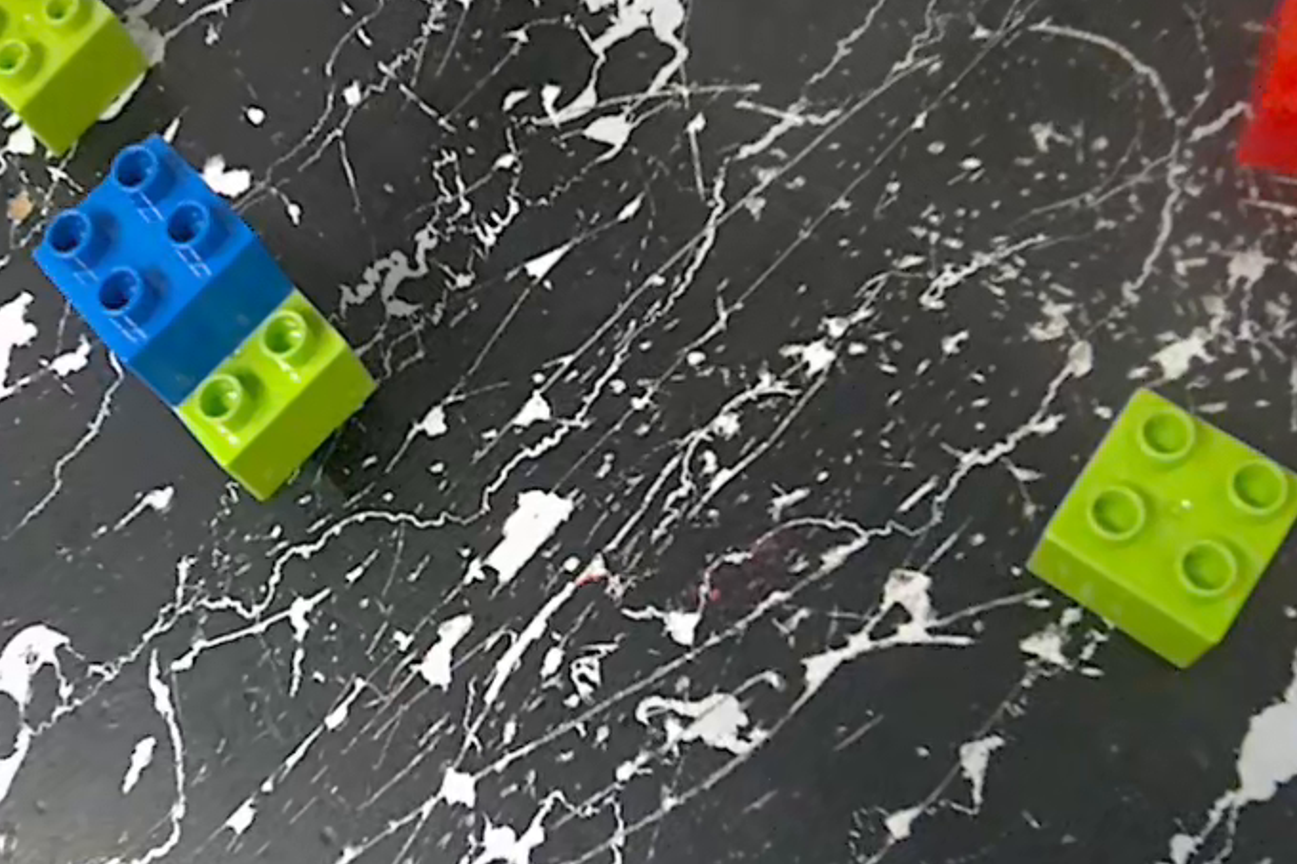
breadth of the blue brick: 0.037 metres
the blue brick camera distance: 0.226 metres
